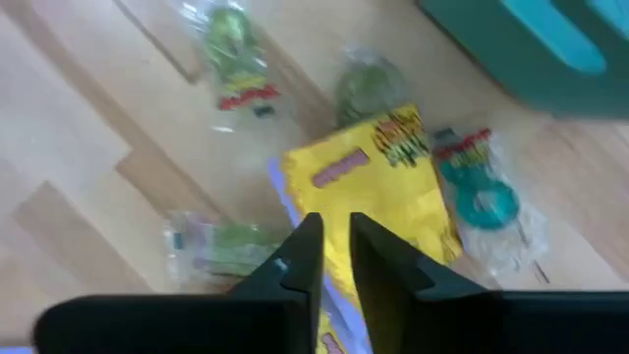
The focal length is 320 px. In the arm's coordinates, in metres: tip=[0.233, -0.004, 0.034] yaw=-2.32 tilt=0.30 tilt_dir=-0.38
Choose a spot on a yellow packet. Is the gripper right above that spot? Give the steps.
Yellow packet: pixel (378, 192)
Going straight down, the gripper lands at: (344, 221)
Offset right in the image ≈ 0.013 m
Offset up in the image ≈ 0.011 m
Image right, in the arm's axes = (cos(yaw), sin(yaw)) = (cos(-2.32), sin(-2.32)) = (-0.681, -0.732)
Image up, in the arm's axes = (-sin(yaw), cos(yaw)) = (0.732, -0.681)
Move = offset right · image right + offset up · image up = 0.013 · (-0.681, -0.732) + 0.011 · (0.732, -0.681) = (-0.001, -0.017) m
Goal = tip + move = (0.233, -0.004) + (-0.001, -0.017) = (0.232, -0.021) m
Length of the move = √((-0.001)² + (-0.017)²) = 0.017 m
Lined up (within 0.02 m)? 0.017 < 0.02, so yes
